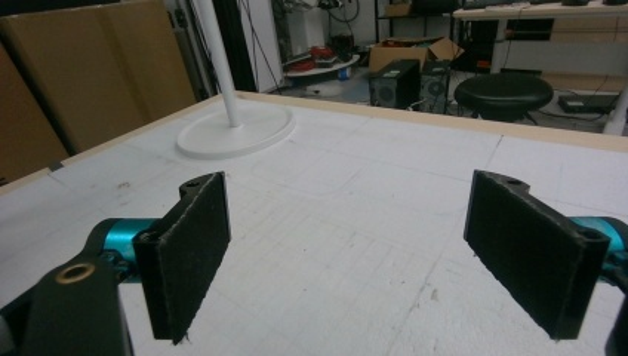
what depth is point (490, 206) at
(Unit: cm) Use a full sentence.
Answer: From where the picture was taken, point (490, 206) is about 9.1 centimetres away.
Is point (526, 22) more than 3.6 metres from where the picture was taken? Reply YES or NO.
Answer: NO
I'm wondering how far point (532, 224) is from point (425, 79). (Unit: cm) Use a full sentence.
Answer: The Euclidean distance from point (425, 79) to point (532, 224) measures 188.1 centimetres.
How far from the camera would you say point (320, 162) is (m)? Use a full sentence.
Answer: From where the picture was taken, point (320, 162) is about 0.445 metres away.
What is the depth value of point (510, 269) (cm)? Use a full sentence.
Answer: Point (510, 269) lies at roughly 8.2 centimetres from the camera.
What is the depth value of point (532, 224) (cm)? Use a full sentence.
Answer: Point (532, 224) sits 7.4 centimetres from the camera.
